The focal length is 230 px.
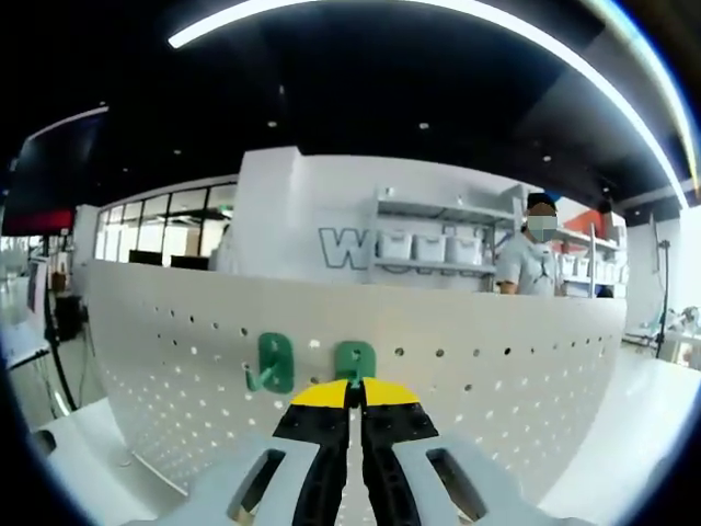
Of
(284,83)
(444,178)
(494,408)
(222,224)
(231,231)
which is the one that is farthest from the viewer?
(222,224)

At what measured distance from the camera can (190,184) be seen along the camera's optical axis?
3166mm

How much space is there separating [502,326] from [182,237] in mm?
4397

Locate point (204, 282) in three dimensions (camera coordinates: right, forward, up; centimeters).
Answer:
(-11.0, 14.4, -0.8)

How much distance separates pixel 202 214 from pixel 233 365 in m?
4.034

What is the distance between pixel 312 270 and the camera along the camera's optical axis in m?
2.683

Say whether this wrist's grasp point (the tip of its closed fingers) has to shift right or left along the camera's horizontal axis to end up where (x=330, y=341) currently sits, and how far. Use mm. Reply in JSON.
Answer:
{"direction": "left", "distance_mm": 26}

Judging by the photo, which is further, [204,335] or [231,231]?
[231,231]

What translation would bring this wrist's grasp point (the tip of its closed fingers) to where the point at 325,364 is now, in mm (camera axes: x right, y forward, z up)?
(-29, 9, -3)

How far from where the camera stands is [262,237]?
244.5 centimetres

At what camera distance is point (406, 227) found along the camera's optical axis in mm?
2558

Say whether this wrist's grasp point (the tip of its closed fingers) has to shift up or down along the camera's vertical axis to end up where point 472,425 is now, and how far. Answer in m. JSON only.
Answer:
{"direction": "down", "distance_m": 0.059}

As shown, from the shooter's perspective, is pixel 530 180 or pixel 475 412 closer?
pixel 475 412

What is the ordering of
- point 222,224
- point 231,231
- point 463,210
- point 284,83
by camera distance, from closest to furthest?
point 284,83 → point 463,210 → point 231,231 → point 222,224

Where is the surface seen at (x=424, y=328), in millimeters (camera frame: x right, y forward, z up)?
(42, 132, -34)

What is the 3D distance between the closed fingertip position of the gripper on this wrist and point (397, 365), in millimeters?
16

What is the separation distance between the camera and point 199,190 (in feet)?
10.501

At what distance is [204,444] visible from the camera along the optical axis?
0.147m

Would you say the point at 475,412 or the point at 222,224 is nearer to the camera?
the point at 475,412

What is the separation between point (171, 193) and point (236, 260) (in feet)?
8.924

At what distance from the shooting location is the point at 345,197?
104.59 inches

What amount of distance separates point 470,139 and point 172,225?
4.803 meters

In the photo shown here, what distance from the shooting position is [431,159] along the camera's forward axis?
2.548 metres

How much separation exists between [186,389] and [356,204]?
266.1cm

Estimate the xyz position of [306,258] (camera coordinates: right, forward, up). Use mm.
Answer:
(-572, 2689, 159)

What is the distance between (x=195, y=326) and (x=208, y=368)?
35 millimetres

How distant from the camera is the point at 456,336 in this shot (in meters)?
0.130
